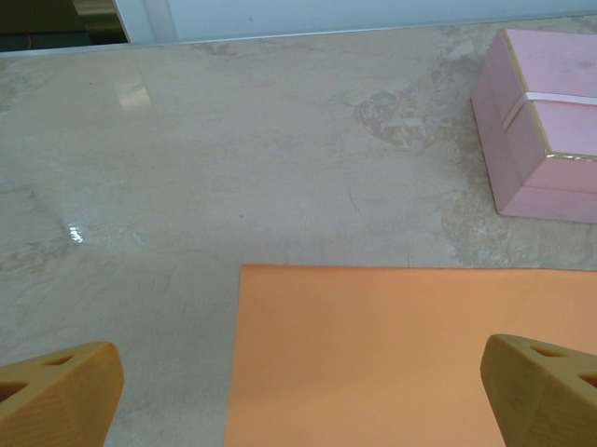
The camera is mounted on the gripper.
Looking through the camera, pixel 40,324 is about 23 centimeters away.
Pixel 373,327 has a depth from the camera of 23 centimeters.
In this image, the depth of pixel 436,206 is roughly 29 centimeters.
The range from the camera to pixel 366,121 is 34 centimeters.
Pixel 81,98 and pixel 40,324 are 23 centimeters apart.
